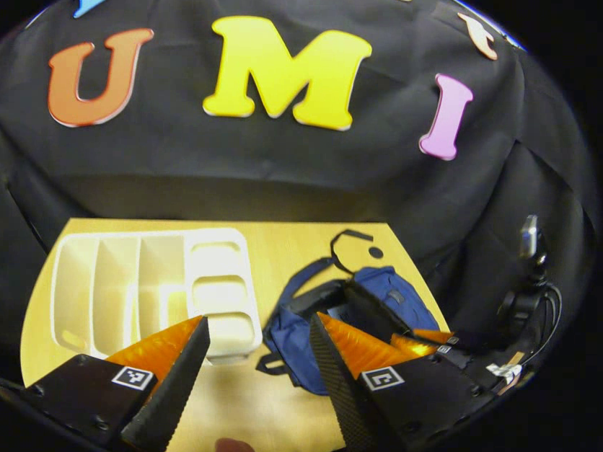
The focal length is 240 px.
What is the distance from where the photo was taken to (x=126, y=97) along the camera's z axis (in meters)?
0.303

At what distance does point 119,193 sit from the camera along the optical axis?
478 mm

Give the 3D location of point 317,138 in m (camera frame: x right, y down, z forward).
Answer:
(0.047, -0.242, 0.527)

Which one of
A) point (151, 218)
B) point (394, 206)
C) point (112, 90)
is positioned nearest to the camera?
point (112, 90)

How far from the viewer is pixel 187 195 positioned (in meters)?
0.553

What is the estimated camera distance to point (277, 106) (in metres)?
0.439

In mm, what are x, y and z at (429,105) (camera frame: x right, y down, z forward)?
(371, -365, 473)

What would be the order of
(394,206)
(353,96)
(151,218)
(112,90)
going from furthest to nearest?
(394,206)
(151,218)
(353,96)
(112,90)

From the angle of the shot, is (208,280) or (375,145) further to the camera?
(375,145)

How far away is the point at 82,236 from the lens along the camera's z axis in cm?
27.4

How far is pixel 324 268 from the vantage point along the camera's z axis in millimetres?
577

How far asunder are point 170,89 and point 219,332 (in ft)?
1.747

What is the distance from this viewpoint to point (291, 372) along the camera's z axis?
0.355 metres

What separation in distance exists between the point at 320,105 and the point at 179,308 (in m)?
0.594

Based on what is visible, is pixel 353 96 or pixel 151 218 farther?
pixel 151 218

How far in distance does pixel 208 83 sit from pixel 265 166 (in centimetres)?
27.2

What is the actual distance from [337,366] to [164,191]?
608 millimetres

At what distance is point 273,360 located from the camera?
37.2cm

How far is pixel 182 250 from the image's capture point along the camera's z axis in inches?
15.20

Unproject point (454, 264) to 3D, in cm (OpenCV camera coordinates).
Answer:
(60.0, 16.1, 72.8)

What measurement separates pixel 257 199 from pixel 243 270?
335mm

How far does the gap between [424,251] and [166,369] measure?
85.6 cm

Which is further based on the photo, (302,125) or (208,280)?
(302,125)
